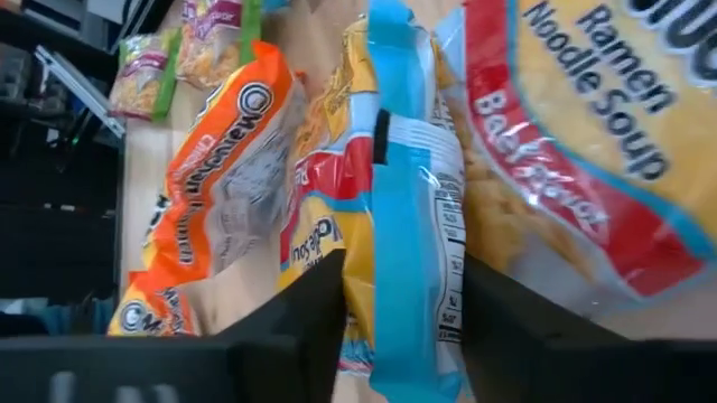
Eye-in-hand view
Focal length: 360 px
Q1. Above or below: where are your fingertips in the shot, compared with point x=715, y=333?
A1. above

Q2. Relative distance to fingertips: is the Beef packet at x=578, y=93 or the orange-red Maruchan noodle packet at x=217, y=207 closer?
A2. the Beef packet

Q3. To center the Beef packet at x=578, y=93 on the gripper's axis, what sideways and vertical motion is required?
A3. 5.1 cm right, 4.9 cm up

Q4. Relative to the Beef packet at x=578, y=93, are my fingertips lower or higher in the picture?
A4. lower

